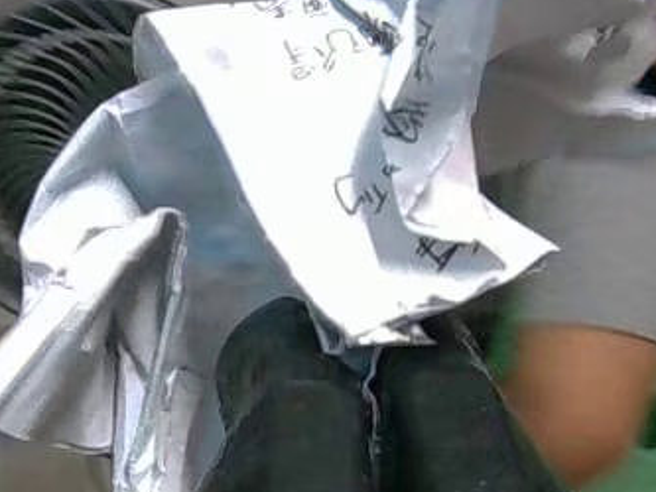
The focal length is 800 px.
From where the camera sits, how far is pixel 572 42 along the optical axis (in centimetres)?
10.2

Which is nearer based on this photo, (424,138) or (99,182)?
(424,138)

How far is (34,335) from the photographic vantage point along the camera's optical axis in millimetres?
106

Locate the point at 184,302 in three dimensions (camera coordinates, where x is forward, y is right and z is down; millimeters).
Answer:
(112, -20, 8)

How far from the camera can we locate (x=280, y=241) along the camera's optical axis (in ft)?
0.28

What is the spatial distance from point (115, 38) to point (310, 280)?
0.51 meters

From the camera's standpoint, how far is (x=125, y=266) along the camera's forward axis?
0.11 metres

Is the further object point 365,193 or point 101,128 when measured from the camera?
point 101,128

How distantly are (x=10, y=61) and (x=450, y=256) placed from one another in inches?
20.50

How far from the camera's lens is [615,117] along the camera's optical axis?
112mm

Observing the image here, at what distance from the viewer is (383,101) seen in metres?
0.10

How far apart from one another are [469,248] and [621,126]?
44 millimetres

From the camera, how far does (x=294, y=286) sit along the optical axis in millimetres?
84

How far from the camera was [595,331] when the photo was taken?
26.44 inches

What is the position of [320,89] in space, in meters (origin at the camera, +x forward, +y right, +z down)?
(0.099, -0.001, -0.019)

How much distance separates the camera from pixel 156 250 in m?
0.11

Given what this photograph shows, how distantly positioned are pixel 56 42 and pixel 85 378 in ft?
1.57

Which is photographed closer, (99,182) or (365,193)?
(365,193)

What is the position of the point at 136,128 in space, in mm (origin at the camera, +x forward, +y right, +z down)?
(113, -27, -16)

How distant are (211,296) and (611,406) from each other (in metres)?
0.62
